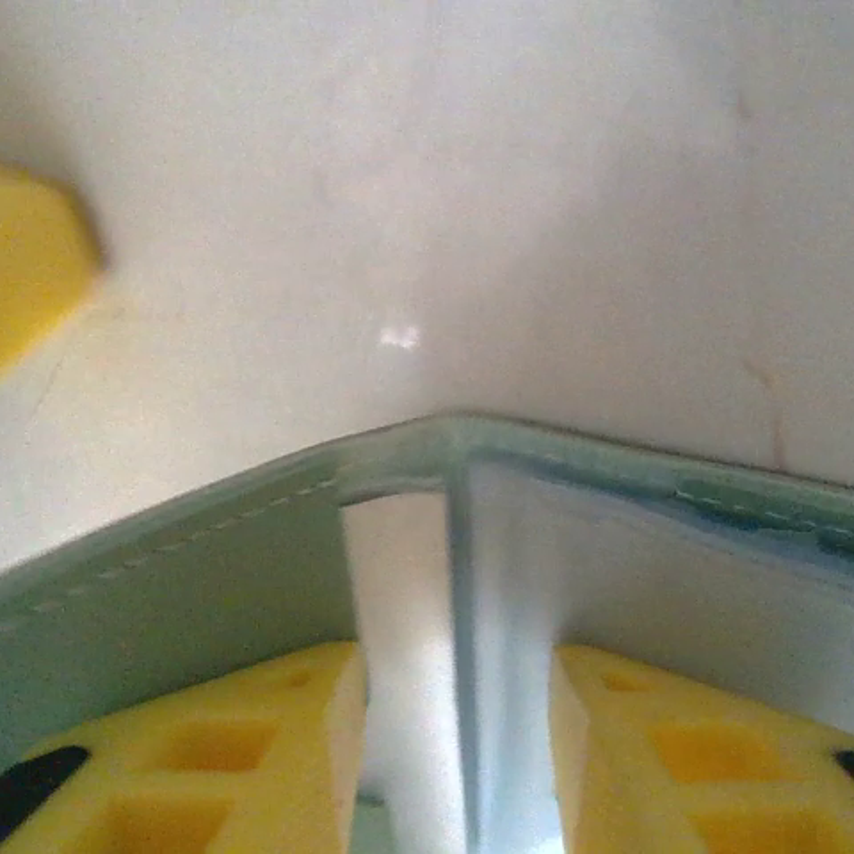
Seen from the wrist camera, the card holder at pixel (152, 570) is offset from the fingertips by 32 mm to the left.
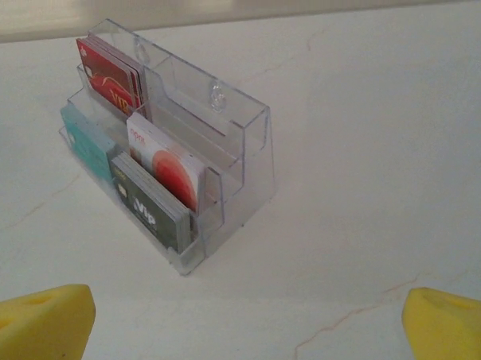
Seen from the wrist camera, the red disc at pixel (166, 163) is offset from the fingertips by 56 mm to the left.
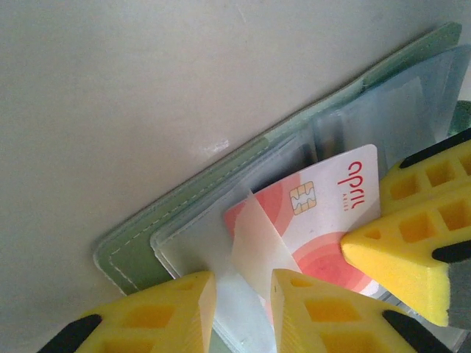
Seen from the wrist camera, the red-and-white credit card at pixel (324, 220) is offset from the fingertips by 30 mm to the right.
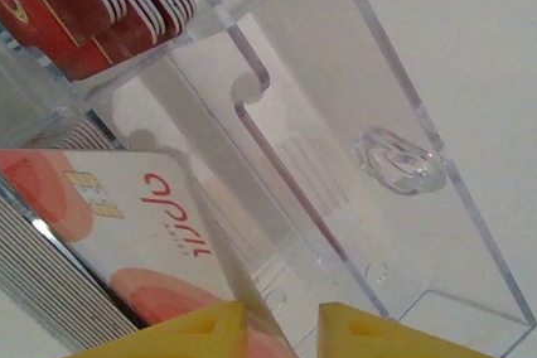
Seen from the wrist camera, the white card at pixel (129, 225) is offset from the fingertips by 28 mm to the left.
